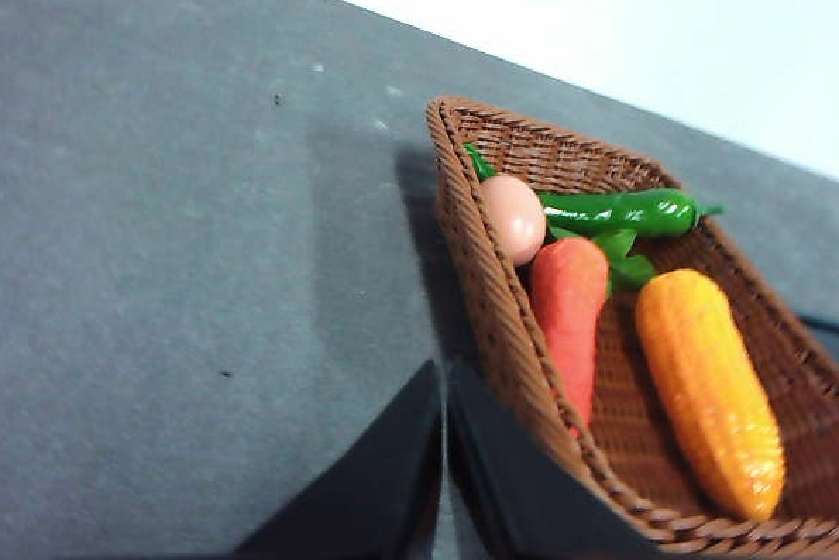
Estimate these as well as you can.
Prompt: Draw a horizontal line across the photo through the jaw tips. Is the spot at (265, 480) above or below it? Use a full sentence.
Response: In the photo, the spot at (265, 480) is below the jaw tips.

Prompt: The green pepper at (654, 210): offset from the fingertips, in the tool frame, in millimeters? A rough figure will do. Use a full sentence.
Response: Measured from the fingertips in gripper coordinates, the green pepper at (654, 210) lies 134 mm right, 67 mm down and 284 mm forward.

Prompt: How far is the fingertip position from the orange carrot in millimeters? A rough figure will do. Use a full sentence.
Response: Right now, the orange carrot is 213 mm from the gripper tips.

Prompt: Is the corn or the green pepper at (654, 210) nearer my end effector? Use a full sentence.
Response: Of the corn and the green pepper at (654, 210), the one closer to the gripper's fingertips is the corn.

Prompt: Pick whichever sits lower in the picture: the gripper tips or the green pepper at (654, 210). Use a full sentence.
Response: In the picture, the gripper tips appear lower than the green pepper at (654, 210).

